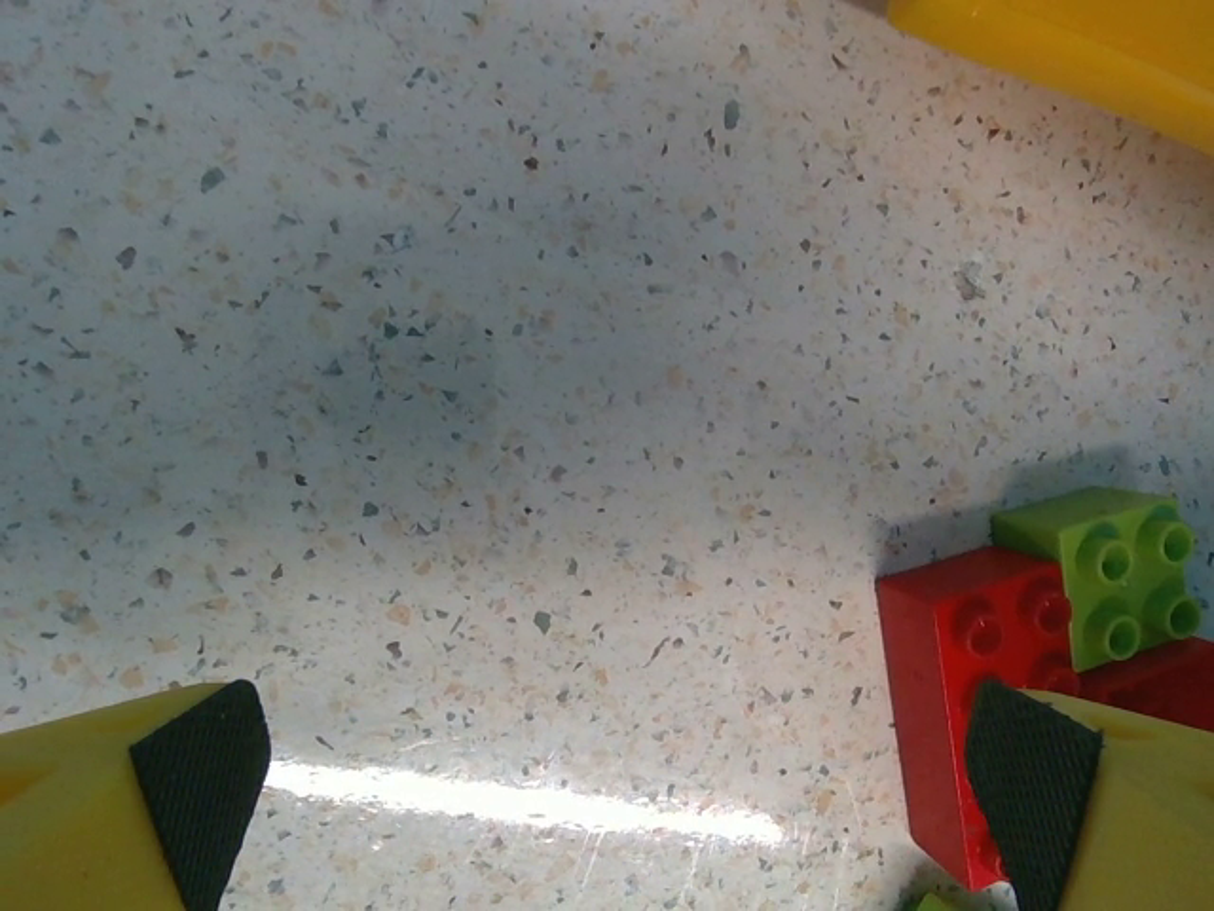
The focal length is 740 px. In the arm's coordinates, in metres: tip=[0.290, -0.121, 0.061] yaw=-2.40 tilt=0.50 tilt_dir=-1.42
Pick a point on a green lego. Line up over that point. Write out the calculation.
Green lego: at (1120, 541)
Going straight down, the gripper lands at: (541, 616)
Error right in the picture ≈ 0.113 m
Error up in the picture ≈ 0.013 m
Picture right, in the arm's axes = (cos(yaw), sin(yaw)) = (cos(-2.40), sin(-2.40)) = (-0.737, -0.675)
Picture up, in the arm's axes = (-sin(yaw), cos(yaw)) = (0.675, -0.737)
Move = error right × picture right + error up × picture up = 0.113 × (-0.737, -0.675) + 0.013 × (0.675, -0.737) = (-0.075, -0.086) m
New position = tip + move = (0.290, -0.121) + (-0.075, -0.086) = (0.215, -0.207) m
Distance to move = √((-0.075)² + (-0.086)²) = 0.114 m
Lined up already (within 0.02 m)? 0.114 ≥ 0.02, so no
